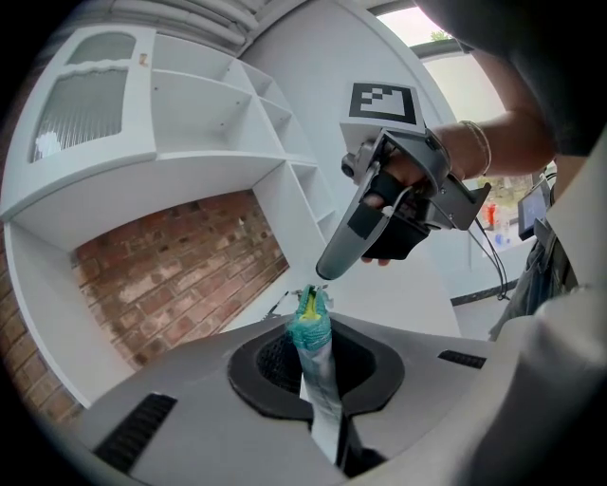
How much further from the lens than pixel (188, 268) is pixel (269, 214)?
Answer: 213 mm, approximately.
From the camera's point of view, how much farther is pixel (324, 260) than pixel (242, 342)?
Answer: Roughly 68 mm.
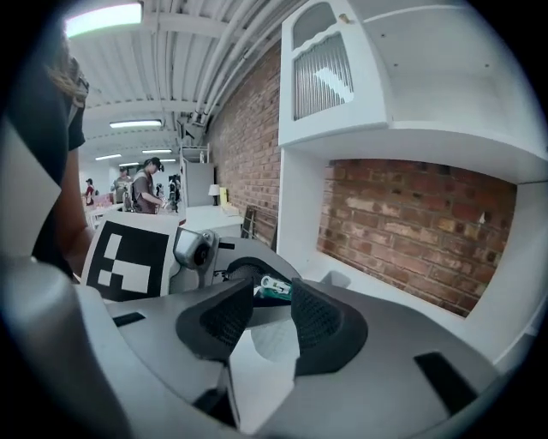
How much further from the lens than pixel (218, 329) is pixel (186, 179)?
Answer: 1926 mm, approximately.
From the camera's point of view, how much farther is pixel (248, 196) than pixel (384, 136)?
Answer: Roughly 1143 mm.
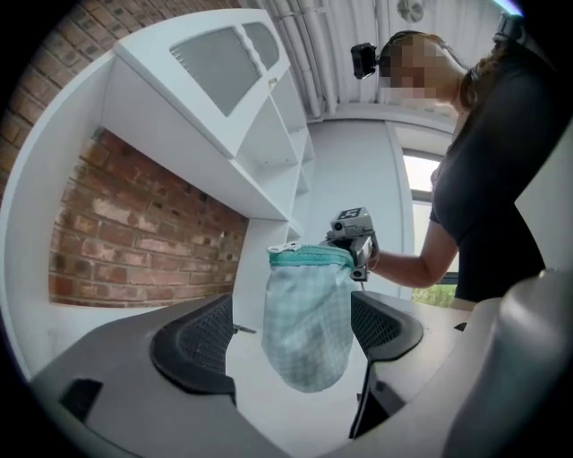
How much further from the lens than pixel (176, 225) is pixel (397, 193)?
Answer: 507 mm, approximately.
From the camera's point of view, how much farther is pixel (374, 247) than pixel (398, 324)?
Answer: Roughly 222 mm.
